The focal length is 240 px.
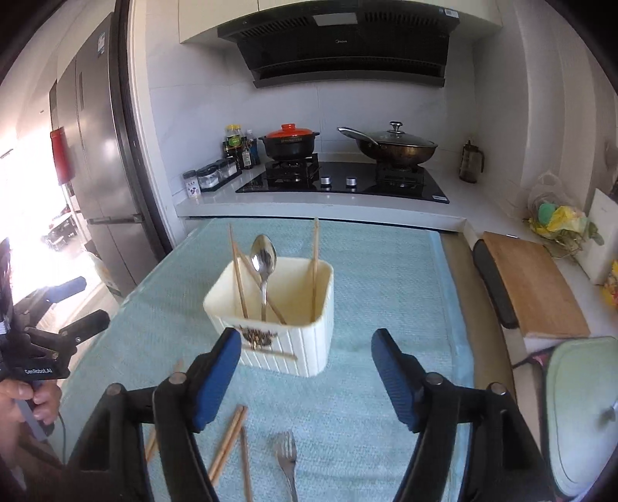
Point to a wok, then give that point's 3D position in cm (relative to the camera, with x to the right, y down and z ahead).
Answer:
(396, 147), at (29.7, -39.0, 66.1)

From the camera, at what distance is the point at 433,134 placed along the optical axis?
88.1cm

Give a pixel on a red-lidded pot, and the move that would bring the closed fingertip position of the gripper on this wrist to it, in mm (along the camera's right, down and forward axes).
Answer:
(289,141), offset (-61, -509, 674)

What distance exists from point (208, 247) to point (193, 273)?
119 mm

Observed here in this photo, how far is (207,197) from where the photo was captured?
2.754 ft

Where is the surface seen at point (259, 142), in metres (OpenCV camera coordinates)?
(-0.248, -0.673, 1.143)

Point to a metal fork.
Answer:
(287,460)

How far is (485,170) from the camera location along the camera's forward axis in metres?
0.731

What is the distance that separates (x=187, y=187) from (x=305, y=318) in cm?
75.9

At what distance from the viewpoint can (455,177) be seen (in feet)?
2.887

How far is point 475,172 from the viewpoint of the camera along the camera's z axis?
801 mm

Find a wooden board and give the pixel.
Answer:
(529, 286)

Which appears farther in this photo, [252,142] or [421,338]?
[252,142]

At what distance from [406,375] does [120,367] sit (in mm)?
507

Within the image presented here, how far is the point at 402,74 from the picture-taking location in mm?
696

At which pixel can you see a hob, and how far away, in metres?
[344, 182], 0.806 metres

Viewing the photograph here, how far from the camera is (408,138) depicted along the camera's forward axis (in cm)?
69.9

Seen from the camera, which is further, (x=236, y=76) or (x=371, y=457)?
(x=236, y=76)

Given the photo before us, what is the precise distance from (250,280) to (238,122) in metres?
1.125

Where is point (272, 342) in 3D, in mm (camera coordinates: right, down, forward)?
(-41, 93, 281)

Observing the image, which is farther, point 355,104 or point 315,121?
point 315,121

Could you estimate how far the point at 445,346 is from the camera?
0.334 meters

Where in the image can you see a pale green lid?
[583,409]
